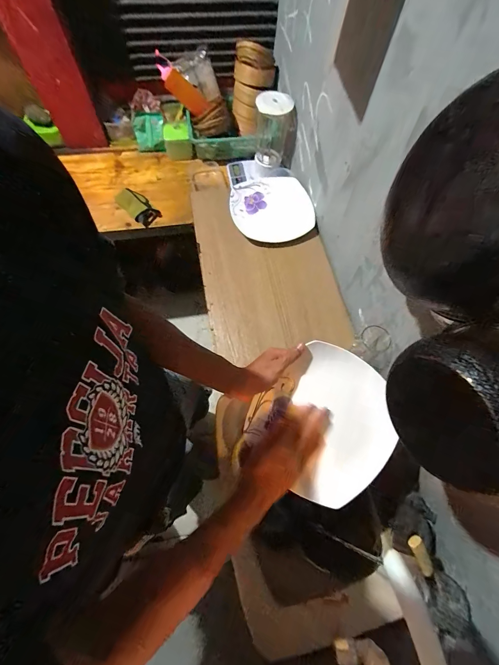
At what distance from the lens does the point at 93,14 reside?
0.994m

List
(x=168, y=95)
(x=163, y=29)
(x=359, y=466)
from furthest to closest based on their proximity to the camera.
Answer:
1. (x=168, y=95)
2. (x=163, y=29)
3. (x=359, y=466)

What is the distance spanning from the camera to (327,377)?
1.869 ft

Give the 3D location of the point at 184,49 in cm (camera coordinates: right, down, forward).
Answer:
(-22.7, -98.3, 106.2)

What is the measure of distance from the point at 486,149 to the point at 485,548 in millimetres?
607

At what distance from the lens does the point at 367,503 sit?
0.659m

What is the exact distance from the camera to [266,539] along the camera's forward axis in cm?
72.4

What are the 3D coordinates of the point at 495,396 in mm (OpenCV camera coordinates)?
(209, 55, 258)

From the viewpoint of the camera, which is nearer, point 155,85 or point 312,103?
point 312,103

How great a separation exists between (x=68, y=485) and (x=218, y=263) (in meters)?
0.771

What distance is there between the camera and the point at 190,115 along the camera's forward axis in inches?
45.31

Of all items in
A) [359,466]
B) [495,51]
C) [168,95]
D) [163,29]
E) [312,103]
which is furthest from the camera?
[168,95]

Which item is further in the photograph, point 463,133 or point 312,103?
point 312,103

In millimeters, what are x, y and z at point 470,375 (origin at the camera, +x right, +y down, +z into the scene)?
(197, 39, 271)

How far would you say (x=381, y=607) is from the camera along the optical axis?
0.605 metres

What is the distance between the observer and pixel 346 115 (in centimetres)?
69.8

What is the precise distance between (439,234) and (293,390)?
33.7 cm

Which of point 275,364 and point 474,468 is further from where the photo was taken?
point 275,364

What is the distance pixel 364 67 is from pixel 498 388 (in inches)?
30.97

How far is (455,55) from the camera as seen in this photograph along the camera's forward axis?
17.07 inches

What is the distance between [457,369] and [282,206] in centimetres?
85.4

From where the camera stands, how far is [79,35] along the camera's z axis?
1.031 meters

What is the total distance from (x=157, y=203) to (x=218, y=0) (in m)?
0.657
